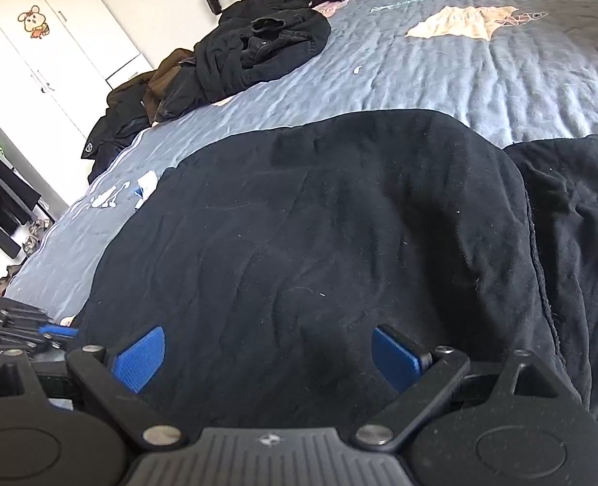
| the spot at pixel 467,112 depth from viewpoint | 0.340 meters. |
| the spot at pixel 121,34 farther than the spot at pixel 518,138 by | 1.805 meters. |
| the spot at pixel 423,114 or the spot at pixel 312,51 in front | The spot at pixel 423,114. |
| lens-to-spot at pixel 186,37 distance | 2.034 meters. |
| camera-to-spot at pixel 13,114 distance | 1.531 meters. |
